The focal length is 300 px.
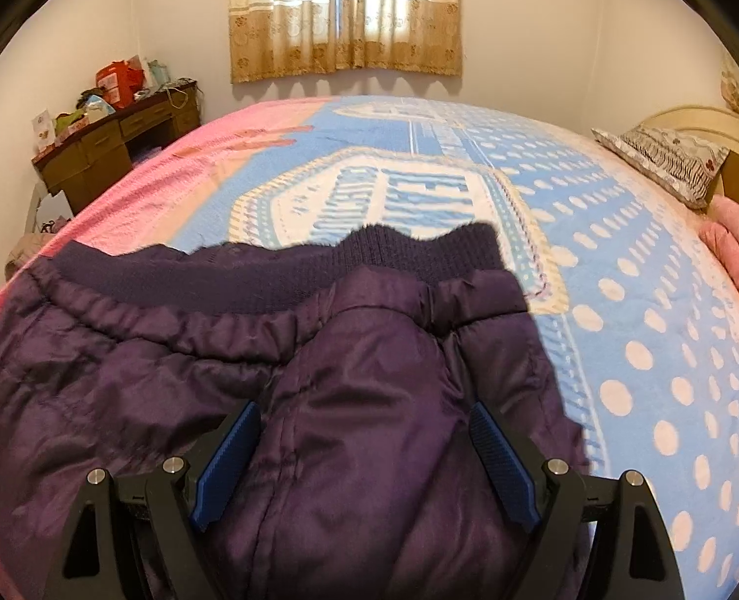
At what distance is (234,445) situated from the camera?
3.09 inches

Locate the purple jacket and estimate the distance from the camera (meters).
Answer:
(360, 375), 0.099 meters

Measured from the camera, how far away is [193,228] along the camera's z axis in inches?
10.79

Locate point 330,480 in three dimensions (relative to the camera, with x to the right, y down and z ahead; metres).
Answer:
(-0.011, 0.050, 0.074)

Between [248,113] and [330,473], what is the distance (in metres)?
1.029

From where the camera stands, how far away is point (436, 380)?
10.7 cm

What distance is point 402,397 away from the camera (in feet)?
0.314

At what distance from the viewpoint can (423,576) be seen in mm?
56

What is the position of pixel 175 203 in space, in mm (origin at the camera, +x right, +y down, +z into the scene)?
(-247, -129, 321)

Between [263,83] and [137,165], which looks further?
[263,83]

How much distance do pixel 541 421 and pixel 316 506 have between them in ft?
0.285

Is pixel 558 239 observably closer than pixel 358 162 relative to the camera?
Yes

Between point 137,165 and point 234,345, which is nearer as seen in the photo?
point 234,345

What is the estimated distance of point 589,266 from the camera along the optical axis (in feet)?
0.772

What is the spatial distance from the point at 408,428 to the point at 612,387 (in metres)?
0.163

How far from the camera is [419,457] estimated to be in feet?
0.268

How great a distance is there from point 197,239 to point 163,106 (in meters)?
1.898

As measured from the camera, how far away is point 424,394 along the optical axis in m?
0.099
